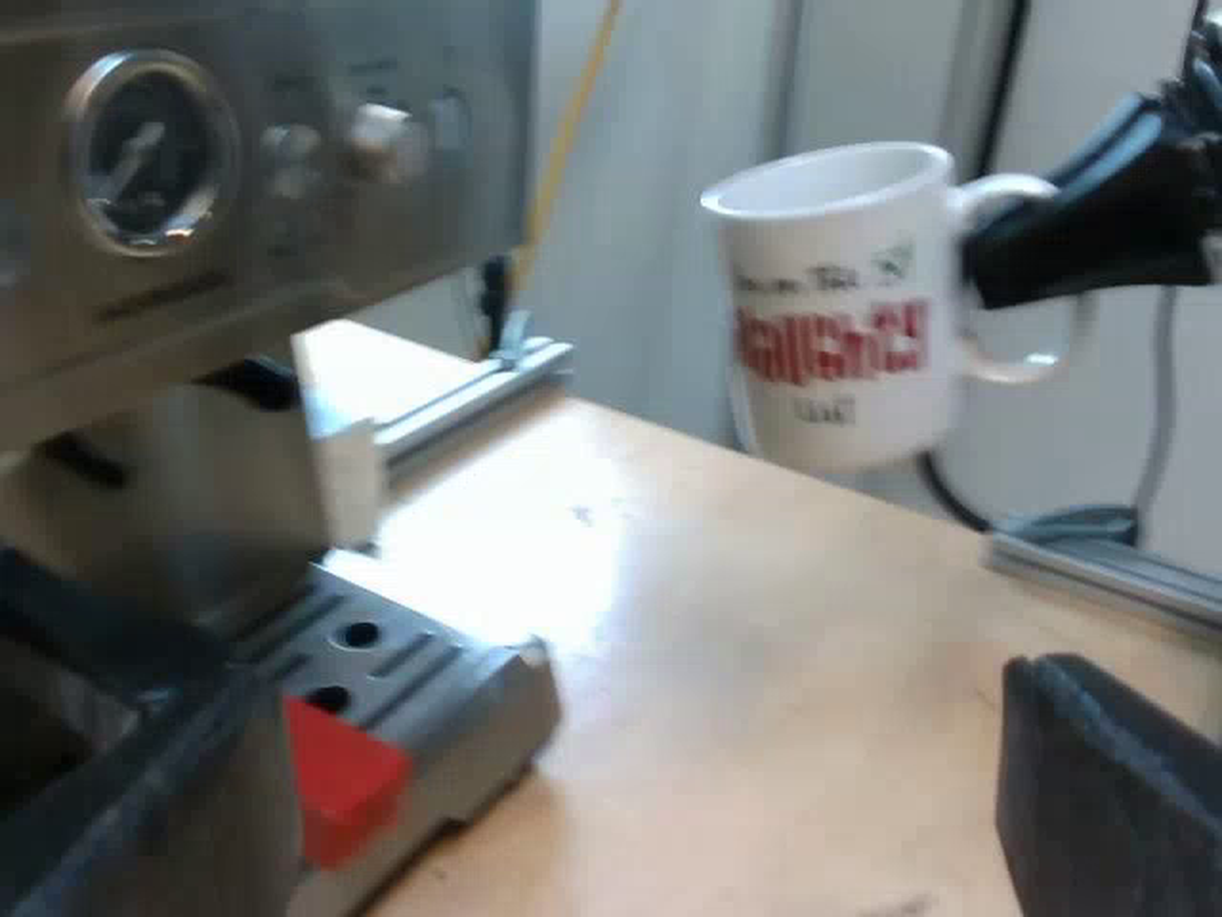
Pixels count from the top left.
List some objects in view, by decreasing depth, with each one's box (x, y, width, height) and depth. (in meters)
1. red block: [286, 699, 126, 170]; 0.219 m
2. silver espresso machine: [0, 0, 559, 917]; 0.102 m

